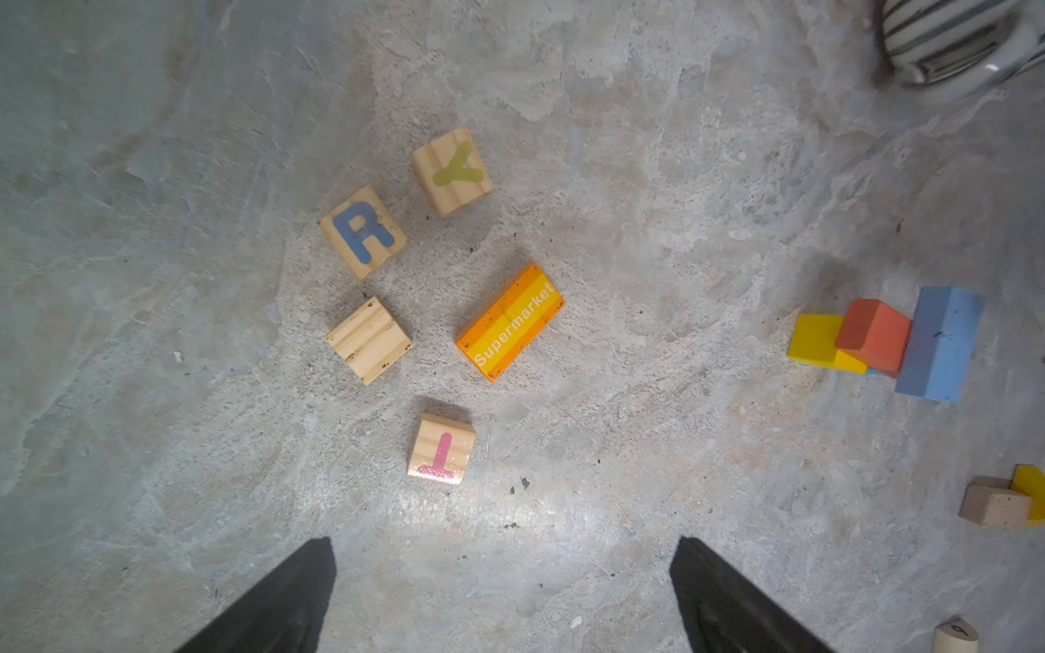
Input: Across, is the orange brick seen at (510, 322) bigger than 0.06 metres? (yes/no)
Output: No
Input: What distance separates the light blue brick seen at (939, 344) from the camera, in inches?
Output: 8.1 inches
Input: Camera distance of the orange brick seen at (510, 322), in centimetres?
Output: 19.4 centimetres
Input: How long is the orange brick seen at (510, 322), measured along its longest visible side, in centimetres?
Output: 5.8 centimetres
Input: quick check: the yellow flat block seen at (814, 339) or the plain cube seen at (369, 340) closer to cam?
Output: The plain cube
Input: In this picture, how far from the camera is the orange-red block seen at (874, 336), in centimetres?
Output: 21.3 centimetres
